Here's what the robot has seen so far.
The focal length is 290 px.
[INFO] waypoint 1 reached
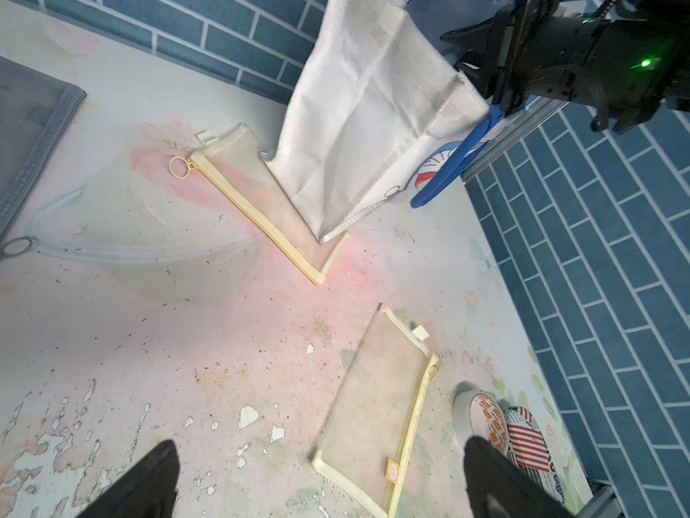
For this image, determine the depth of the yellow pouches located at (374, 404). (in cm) about 36.5 cm
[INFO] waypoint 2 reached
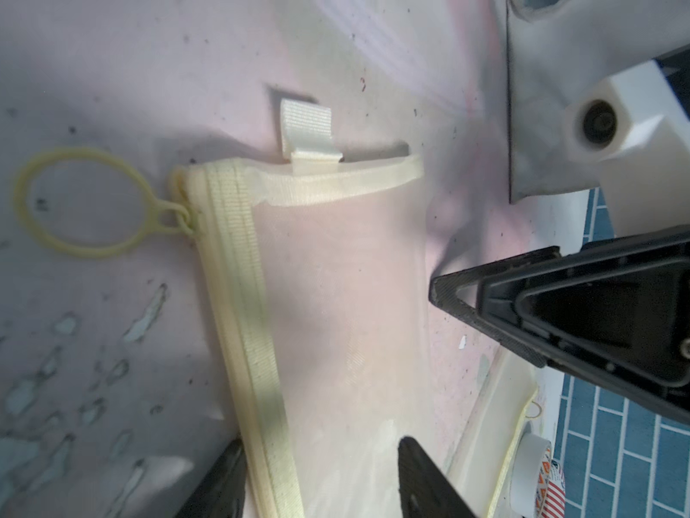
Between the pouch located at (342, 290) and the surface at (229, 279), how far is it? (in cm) about 5.3 cm
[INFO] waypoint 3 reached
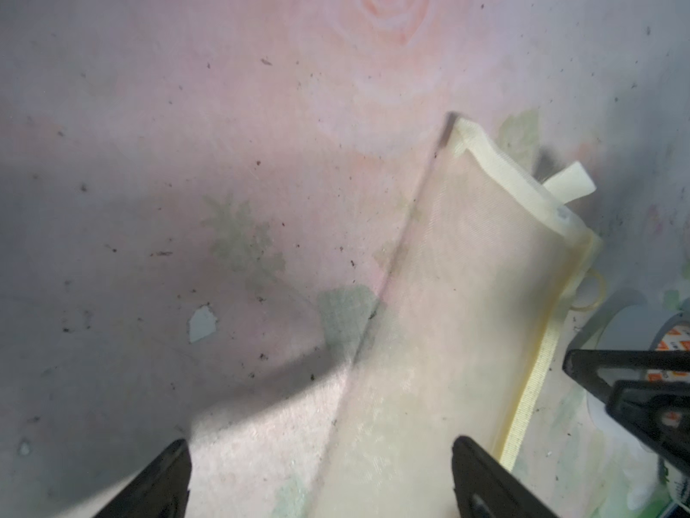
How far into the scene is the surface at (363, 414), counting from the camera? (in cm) about 13.1 cm
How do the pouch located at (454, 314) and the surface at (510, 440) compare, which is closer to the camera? the pouch located at (454, 314)
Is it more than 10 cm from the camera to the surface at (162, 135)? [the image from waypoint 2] no
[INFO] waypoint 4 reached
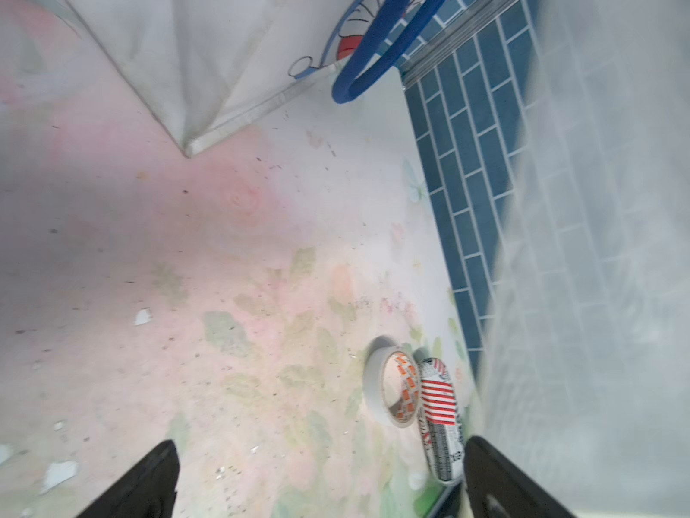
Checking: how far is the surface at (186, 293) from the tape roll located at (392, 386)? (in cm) about 29.0 cm
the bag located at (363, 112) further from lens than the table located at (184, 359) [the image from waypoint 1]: yes
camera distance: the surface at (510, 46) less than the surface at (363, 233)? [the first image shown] yes
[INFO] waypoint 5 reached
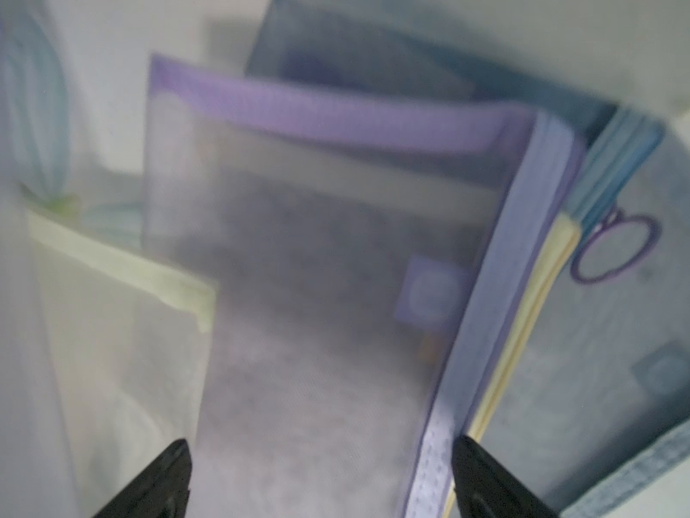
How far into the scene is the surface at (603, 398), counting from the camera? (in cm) about 12.3 cm
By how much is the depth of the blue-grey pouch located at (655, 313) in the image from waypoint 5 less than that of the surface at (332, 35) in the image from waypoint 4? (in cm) 15.6 cm
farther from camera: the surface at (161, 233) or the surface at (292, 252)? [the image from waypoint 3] the surface at (292, 252)
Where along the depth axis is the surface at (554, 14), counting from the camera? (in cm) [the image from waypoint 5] about 10.5 cm
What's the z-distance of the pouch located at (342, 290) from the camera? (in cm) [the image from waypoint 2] about 12.2 cm
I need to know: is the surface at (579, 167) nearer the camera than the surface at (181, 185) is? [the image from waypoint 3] no
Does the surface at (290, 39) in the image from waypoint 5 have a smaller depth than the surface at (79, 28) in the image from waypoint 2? no
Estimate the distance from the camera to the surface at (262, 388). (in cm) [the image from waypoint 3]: about 10.9 cm
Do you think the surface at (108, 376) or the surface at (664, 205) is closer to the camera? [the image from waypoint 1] the surface at (108, 376)
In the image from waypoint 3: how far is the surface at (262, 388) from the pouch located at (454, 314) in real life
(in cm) about 10.0 cm
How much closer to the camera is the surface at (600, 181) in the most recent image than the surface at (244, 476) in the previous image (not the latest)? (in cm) 11.4 cm
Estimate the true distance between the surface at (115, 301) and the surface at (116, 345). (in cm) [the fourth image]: about 2.8 cm
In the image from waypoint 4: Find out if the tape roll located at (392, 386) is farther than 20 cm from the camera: yes
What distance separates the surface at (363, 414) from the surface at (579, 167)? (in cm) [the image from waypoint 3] about 18.6 cm
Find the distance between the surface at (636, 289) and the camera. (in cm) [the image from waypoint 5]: about 11.8 cm
